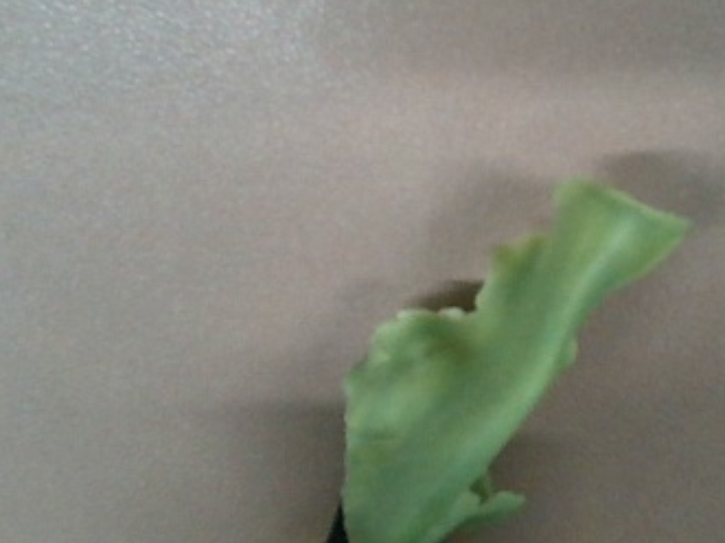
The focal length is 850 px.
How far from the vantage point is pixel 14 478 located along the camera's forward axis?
173mm

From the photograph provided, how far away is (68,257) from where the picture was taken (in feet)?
0.506

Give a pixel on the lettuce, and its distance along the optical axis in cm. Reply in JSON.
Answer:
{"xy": [472, 384], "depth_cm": 12.5}

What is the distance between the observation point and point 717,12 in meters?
0.120

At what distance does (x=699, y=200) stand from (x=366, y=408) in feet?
0.202

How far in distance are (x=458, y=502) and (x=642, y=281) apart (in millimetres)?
46

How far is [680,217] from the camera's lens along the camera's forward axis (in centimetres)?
13.1

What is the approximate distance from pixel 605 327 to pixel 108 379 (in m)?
0.090

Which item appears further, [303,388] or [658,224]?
[303,388]

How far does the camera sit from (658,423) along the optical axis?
0.475 ft

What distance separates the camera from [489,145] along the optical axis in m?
0.133

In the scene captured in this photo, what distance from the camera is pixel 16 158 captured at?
15.0cm

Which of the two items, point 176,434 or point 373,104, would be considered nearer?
point 373,104

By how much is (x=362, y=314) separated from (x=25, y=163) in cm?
6.3

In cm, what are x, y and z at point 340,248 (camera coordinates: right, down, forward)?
(-0.3, -0.4, 14.4)

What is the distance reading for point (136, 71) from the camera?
0.460 feet

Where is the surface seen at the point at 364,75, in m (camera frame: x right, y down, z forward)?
(0.001, -0.031, 0.133)
